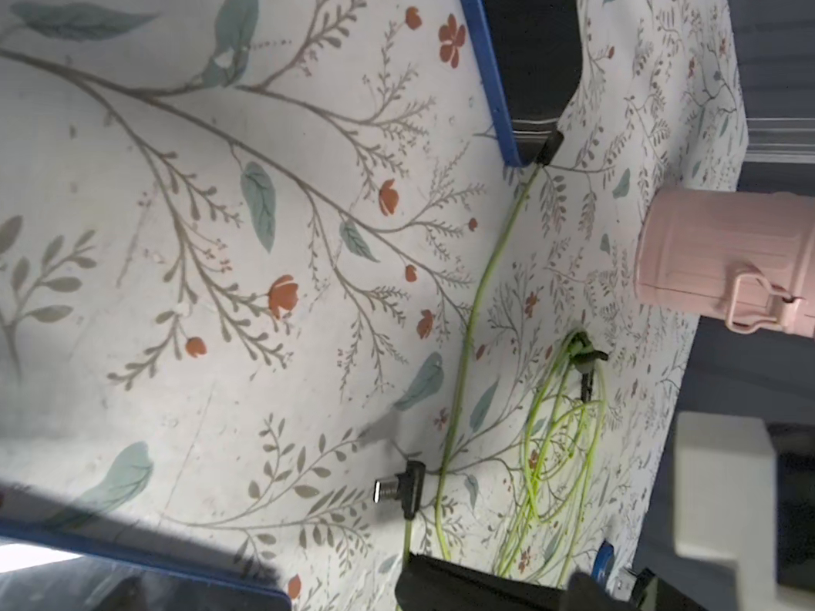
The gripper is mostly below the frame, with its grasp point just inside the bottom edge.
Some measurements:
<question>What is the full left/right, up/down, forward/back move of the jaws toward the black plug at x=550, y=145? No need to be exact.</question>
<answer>right: 10 centimetres / up: 4 centimetres / forward: 19 centimetres</answer>
